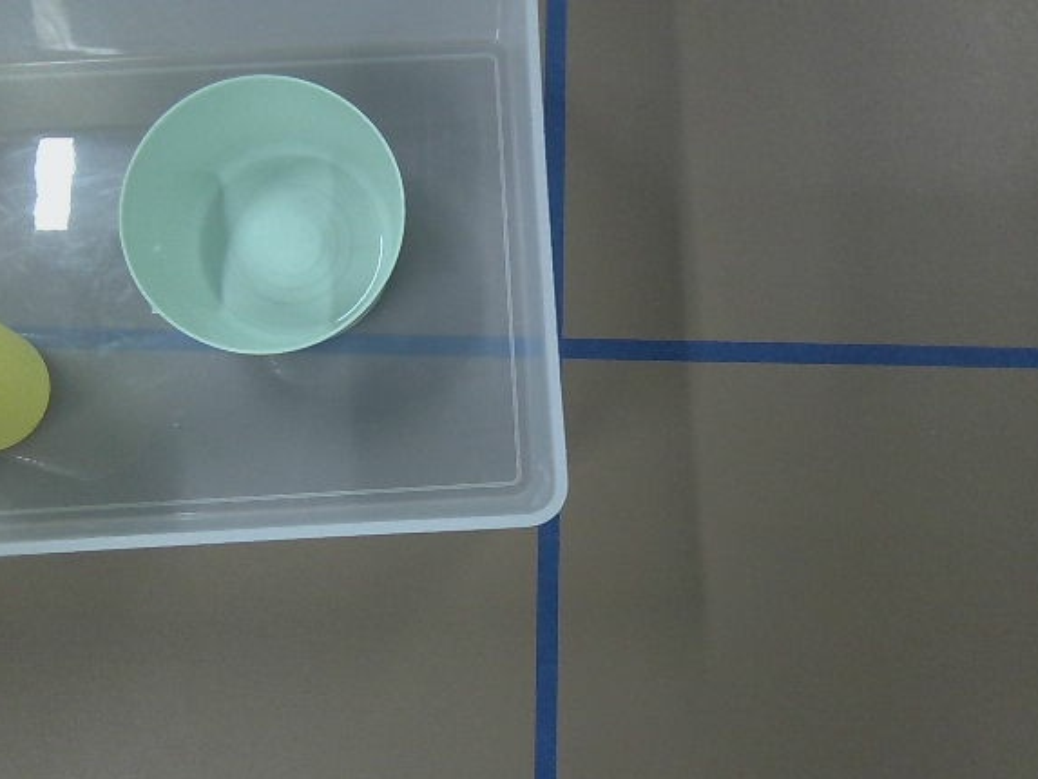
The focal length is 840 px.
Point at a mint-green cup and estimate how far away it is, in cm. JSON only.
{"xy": [263, 207], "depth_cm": 39.9}
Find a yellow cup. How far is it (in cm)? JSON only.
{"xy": [6, 372], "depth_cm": 35.2}
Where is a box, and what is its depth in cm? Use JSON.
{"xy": [421, 421], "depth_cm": 39.4}
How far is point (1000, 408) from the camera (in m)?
0.40
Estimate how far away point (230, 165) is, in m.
0.40
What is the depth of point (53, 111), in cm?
40.0
